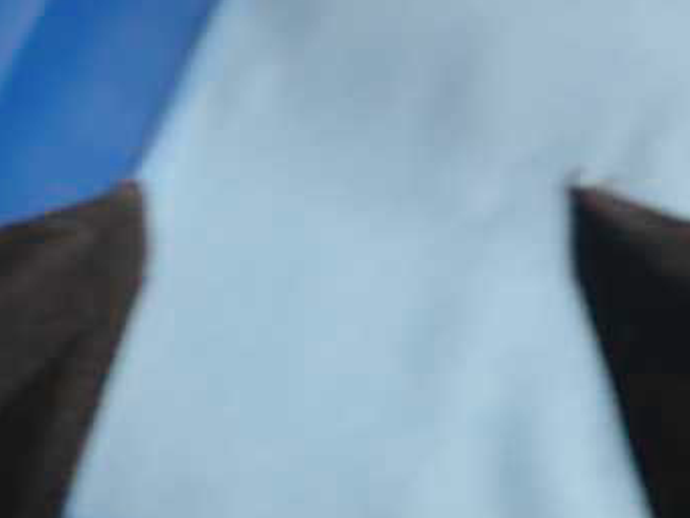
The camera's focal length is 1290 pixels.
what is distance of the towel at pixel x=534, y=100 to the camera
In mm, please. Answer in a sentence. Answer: The estimated depth of the towel at pixel x=534, y=100 from the camera is 319mm.
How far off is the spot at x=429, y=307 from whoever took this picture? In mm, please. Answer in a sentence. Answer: From the lens, the spot at x=429, y=307 is about 298mm away.
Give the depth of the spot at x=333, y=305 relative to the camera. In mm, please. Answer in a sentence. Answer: The distance between the lens and the spot at x=333, y=305 is 297mm.
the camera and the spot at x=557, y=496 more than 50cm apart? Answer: no
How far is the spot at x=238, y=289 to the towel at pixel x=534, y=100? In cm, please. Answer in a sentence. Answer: A string stretched from the spot at x=238, y=289 to the towel at pixel x=534, y=100 would measure 8.8cm.
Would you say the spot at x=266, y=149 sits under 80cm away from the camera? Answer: yes
